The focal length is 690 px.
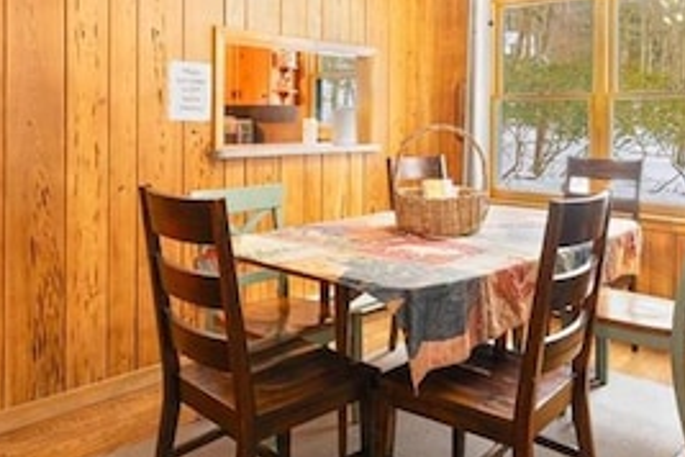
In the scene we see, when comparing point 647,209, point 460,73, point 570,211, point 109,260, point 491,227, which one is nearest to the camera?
point 570,211

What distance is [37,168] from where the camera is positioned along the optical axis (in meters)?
2.93

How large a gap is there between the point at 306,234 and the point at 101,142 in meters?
1.15

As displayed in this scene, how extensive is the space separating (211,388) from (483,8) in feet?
10.4

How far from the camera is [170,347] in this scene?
211 centimetres

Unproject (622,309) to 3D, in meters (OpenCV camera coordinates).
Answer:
(1.17, 0.32, 2.88)

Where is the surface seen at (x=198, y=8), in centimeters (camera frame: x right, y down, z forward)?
(-71, -110, 335)

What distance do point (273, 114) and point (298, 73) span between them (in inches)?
15.1

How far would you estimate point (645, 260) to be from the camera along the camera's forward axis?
3848mm

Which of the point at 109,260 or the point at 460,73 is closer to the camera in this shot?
the point at 109,260

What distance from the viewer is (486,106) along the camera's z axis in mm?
4393

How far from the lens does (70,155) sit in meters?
3.02

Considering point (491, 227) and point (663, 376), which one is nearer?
point (491, 227)

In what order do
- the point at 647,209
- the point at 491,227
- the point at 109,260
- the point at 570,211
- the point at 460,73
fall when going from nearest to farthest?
the point at 570,211
the point at 491,227
the point at 109,260
the point at 647,209
the point at 460,73

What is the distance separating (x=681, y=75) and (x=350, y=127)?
200 cm

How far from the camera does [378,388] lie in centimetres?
214

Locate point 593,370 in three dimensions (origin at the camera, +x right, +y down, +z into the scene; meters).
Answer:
(1.18, 0.64, 3.27)

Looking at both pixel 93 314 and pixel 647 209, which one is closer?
pixel 93 314

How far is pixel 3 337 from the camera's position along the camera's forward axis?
9.60 ft

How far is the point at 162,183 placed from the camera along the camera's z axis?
337 centimetres

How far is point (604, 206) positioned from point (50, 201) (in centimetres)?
225

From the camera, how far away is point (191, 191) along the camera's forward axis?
3473mm

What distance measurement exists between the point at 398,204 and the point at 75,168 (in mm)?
1437
